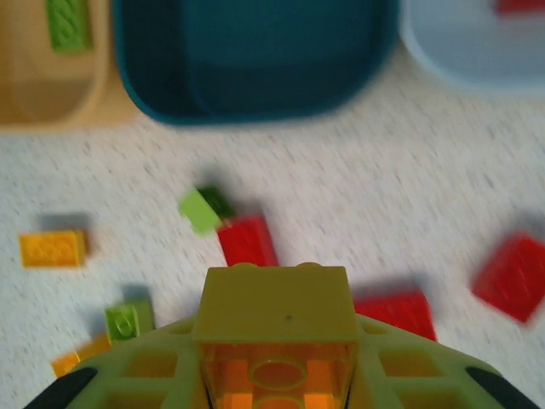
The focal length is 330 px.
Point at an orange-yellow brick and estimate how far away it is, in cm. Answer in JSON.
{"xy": [52, 249], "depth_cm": 29.0}
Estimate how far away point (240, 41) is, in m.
0.243
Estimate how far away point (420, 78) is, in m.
0.219
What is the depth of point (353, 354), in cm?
6.6
